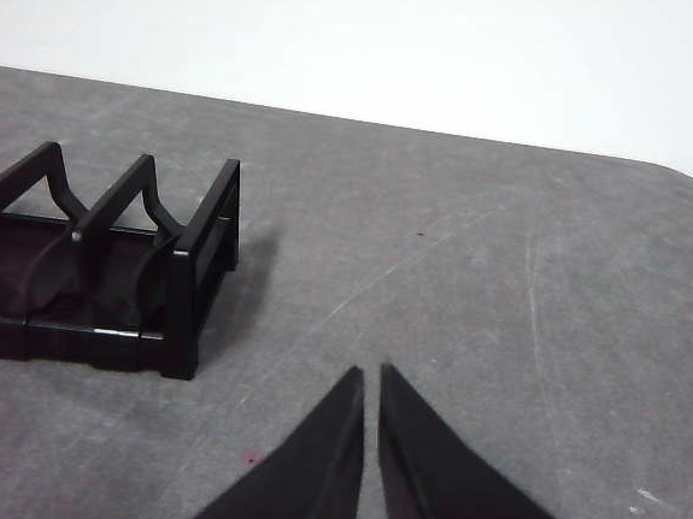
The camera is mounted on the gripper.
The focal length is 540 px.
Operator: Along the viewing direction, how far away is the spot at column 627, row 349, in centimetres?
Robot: 36.4 cm.
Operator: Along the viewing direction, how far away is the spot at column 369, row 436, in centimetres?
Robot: 27.5 cm.
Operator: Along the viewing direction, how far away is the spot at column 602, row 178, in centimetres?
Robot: 66.0 cm.
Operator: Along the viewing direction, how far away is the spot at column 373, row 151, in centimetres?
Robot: 63.3 cm.
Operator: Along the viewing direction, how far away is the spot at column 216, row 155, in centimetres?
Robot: 55.5 cm.
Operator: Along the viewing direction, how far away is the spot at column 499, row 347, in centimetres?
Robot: 35.0 cm.
